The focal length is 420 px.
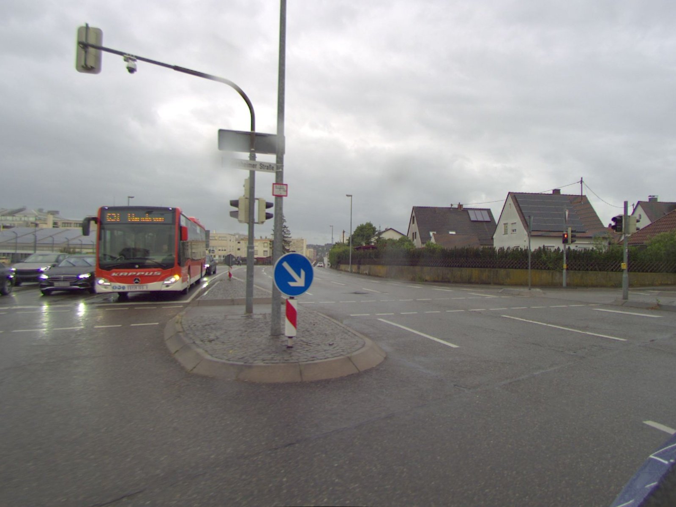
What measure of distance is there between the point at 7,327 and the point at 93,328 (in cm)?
184

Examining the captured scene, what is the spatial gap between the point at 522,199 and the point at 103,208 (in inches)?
1740

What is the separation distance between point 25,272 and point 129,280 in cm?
1067

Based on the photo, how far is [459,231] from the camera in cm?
6510

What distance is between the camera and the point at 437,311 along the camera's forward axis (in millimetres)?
10663

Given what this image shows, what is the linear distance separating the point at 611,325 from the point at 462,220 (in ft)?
197

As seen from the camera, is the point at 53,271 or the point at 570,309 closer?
the point at 570,309

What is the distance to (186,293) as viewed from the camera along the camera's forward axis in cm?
1525

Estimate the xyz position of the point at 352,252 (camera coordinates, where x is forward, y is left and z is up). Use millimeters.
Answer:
(45924, -1618, 90)

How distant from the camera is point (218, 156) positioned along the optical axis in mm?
6275

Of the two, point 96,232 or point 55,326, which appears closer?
point 55,326

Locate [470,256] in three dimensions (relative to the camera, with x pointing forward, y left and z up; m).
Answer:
(26.54, -8.32, -0.19)

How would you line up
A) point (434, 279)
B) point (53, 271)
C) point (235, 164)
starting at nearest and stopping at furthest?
point (235, 164)
point (53, 271)
point (434, 279)

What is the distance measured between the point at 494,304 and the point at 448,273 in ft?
50.5

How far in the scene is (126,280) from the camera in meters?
12.7

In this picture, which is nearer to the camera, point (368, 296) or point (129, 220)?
point (129, 220)

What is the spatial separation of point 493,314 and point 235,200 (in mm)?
6693

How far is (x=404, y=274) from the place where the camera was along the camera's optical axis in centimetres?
3096

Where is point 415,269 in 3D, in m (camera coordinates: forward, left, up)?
(29.89, -5.49, -1.08)

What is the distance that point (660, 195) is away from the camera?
63036 millimetres

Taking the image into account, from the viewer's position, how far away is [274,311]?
10624 mm

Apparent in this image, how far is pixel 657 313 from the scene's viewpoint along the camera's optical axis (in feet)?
33.1

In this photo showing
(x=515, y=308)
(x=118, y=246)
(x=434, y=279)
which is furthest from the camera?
(x=434, y=279)
